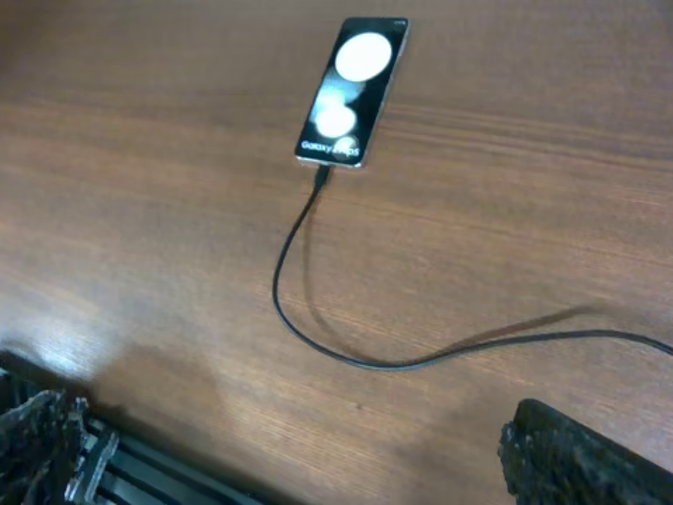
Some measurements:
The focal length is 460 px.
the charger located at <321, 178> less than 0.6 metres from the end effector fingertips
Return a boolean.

true

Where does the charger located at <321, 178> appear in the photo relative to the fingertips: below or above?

above

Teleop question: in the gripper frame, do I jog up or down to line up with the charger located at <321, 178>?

down

